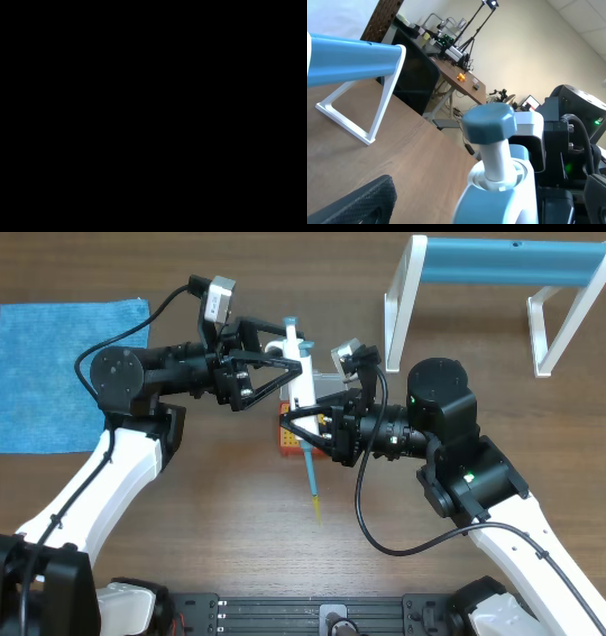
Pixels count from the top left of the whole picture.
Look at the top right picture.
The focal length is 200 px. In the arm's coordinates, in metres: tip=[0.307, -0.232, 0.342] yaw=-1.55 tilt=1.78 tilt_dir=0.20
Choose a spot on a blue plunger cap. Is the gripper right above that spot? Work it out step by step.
Blue plunger cap: at (489, 125)
Where the gripper would land: (485, 187)
Offset right in the picture ≈ -0.022 m
Offset up in the picture ≈ -0.025 m (measured parallel to the ground, though from here the point appears above the landing spot)
Picture right, in the arm's axes = (cos(yaw), sin(yaw)) = (cos(-1.55), sin(-1.55)) = (0.021, -1.000)
Picture up, in the arm's axes = (-sin(yaw), cos(yaw)) = (1.000, 0.021)
Move = offset right × picture right + offset up × picture up = -0.022 × (0.021, -1.000) + (-0.025) × (1.000, 0.021) = (-0.025, 0.021) m
Goal = tip + move = (0.307, -0.232) + (-0.025, 0.021) = (0.282, -0.211) m
Length of the move = √((-0.025)² + 0.021²) = 0.033 m
Lined up (within 0.02 m)? 0.033 ≥ 0.02, so no
